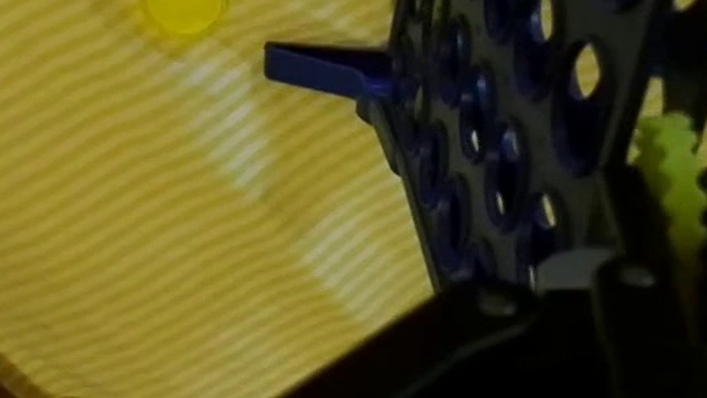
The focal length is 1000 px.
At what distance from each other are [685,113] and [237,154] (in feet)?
0.951

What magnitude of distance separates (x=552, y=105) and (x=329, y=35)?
0.709 feet

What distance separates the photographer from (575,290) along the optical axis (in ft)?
0.436

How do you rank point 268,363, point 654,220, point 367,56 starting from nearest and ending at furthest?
point 654,220 < point 367,56 < point 268,363

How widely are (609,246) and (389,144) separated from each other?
204mm

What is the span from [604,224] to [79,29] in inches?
11.43

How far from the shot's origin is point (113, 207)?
44.4 cm

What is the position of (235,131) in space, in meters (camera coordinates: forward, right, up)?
(0.428, -0.048, 0.029)

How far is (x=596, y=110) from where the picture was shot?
18.3cm

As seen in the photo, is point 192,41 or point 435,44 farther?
point 192,41

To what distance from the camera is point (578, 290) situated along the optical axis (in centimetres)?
13.3

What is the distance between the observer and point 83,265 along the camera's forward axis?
46.0 cm

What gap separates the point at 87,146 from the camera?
42.9cm

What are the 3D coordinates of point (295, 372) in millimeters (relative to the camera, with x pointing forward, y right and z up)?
(497, -26, -83)

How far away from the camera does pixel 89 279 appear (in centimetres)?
46.4

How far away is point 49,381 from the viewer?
50.4 cm

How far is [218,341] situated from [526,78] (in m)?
0.296

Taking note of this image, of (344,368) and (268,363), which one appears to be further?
(268,363)

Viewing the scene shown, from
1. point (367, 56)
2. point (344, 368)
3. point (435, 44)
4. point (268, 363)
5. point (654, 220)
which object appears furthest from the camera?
point (268, 363)

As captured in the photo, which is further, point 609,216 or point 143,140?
point 143,140

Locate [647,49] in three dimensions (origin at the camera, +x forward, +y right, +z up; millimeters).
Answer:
(162, 50, 25)

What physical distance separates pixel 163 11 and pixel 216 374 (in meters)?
0.183

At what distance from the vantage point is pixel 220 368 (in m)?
0.493
